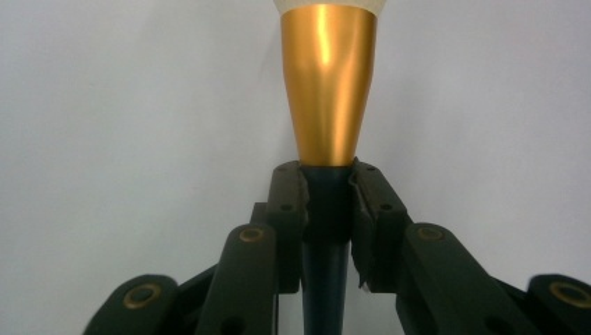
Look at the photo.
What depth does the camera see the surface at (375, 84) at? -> 154 millimeters
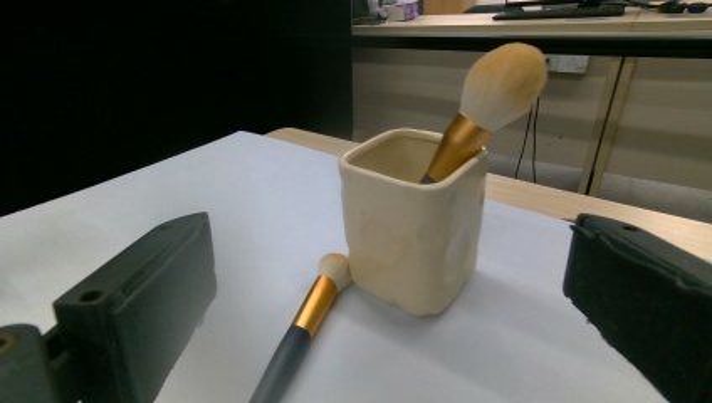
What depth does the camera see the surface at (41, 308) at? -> 299 millimeters
